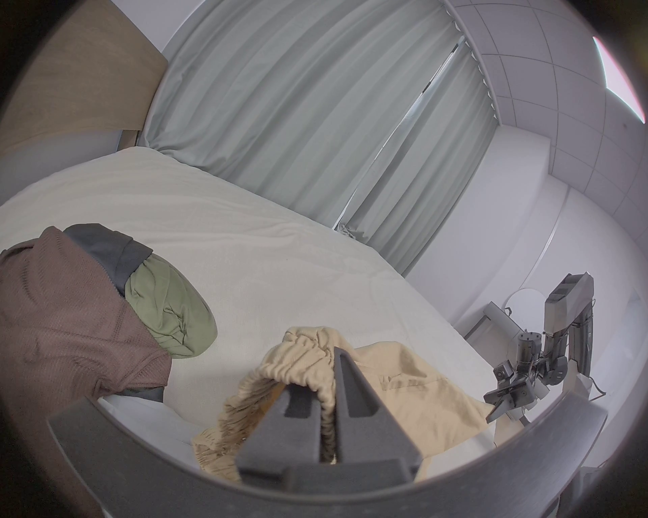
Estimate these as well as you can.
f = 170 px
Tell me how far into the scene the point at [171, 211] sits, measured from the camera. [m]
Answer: 0.34 m
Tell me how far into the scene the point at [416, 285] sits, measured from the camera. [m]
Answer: 2.05 m
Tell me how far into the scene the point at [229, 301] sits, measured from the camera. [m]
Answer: 0.26 m
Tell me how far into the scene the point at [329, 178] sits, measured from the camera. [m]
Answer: 1.15 m
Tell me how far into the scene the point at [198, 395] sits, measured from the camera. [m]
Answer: 0.13 m
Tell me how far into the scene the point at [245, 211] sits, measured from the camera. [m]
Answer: 0.63 m
